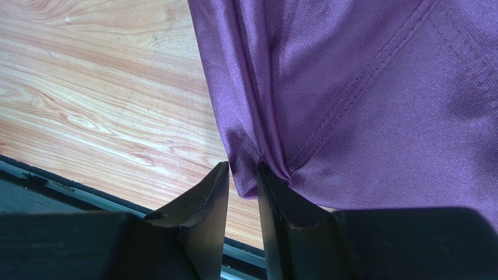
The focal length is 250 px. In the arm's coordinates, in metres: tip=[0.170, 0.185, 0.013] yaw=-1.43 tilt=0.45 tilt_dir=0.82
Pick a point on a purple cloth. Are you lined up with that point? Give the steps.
Purple cloth: at (353, 82)
Going straight down, the gripper lands at: (244, 167)
Gap right in the image ≈ 0.050 m
Gap up in the image ≈ 0.055 m
Image right, in the arm's axes = (cos(yaw), sin(yaw)) = (cos(-1.43), sin(-1.43)) = (0.140, -0.990)
Image up, in the arm's axes = (-sin(yaw), cos(yaw)) = (0.990, 0.140)
Move = gap right × image right + gap up × image up = 0.050 × (0.140, -0.990) + 0.055 × (0.990, 0.140) = (0.061, -0.042) m
Goal = tip + move = (0.170, 0.185) + (0.061, -0.042) = (0.231, 0.143) m
Distance to move = √(0.061² + (-0.042)²) = 0.074 m
Lined up (within 0.02 m)? 0.074 ≥ 0.02, so no
